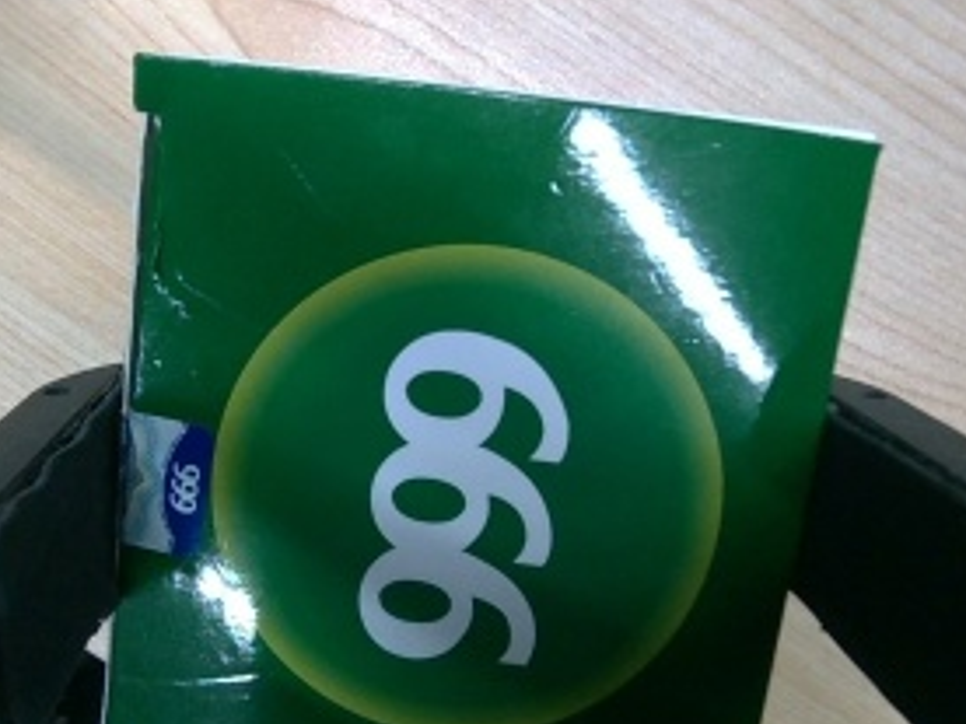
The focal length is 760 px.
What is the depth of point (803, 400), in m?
0.071
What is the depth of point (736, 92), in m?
0.146
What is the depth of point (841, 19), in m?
0.144
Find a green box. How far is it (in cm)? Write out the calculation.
Pixel: (481, 264)
Opposite edges: (131, 412), (812, 446)
Size in pixels = √((812 - 131)² + (446 - 412)²) = 682 px
Physical size ≈ 6.6 cm
Distance = focal length · physical size / size in pixels = 760 · 6.6 / 682 = 7.4 cm
